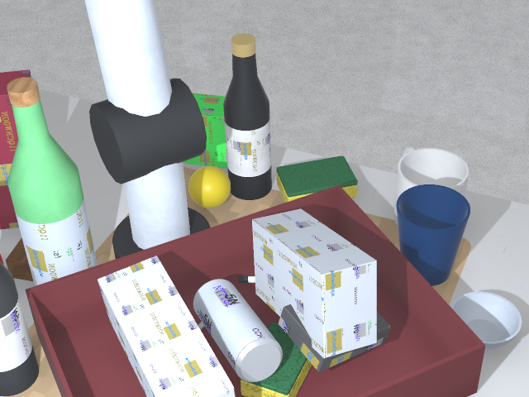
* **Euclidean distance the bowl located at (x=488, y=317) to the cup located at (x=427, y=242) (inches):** 4
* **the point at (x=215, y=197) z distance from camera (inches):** 46
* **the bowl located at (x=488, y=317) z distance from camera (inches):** 41
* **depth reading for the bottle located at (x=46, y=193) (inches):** 37
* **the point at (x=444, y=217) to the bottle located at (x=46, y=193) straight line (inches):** 19
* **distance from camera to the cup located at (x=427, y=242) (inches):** 40
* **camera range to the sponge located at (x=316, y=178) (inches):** 48
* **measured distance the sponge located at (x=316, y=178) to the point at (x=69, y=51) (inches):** 86
